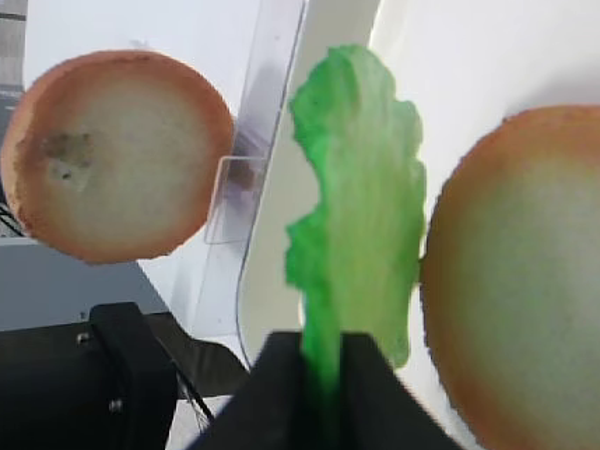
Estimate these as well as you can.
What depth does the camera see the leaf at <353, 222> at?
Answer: Roughly 12.2 centimetres from the viewpoint.
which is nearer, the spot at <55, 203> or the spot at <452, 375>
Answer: The spot at <452, 375> is the nearer one.
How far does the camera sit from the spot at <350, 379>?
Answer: Looks like 9.8 centimetres.
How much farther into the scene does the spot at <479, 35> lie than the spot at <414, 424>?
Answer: That's about 11.9 centimetres.
